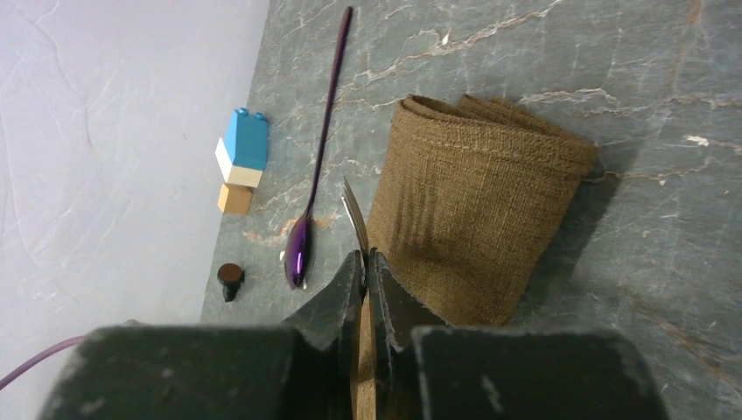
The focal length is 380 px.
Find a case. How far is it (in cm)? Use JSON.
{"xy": [477, 210], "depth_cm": 13.0}
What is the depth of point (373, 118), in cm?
23.5
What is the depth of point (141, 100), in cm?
44.9
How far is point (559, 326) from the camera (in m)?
0.13
